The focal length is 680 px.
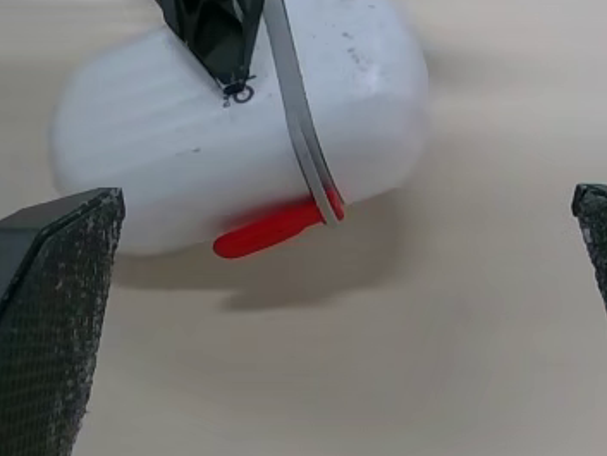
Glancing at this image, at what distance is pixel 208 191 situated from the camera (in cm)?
16.2

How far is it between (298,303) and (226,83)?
6.0 cm

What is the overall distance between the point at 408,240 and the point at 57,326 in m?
0.13

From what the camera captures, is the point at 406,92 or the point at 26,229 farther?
the point at 406,92

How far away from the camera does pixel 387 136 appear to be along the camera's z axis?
156 mm

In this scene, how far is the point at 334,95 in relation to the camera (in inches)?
6.10

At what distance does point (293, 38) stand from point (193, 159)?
0.128 ft

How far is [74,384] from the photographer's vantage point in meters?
0.08

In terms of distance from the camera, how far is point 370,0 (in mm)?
169

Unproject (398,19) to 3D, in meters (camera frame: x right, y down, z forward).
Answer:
(0.024, -0.054, 0.168)

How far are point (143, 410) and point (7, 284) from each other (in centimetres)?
8.5

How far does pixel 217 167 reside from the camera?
160mm

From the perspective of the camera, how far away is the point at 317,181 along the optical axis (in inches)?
6.22

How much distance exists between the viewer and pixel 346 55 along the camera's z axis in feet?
0.52

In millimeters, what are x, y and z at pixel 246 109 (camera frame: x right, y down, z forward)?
(-14, -29, 159)

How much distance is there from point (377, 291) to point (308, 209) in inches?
1.29

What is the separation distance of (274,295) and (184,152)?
4.5 centimetres

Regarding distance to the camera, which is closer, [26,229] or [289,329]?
[26,229]

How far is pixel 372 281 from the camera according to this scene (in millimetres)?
184

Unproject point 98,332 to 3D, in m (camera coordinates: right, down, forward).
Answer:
(-0.028, 0.014, 0.094)

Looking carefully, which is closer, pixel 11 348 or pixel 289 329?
pixel 11 348
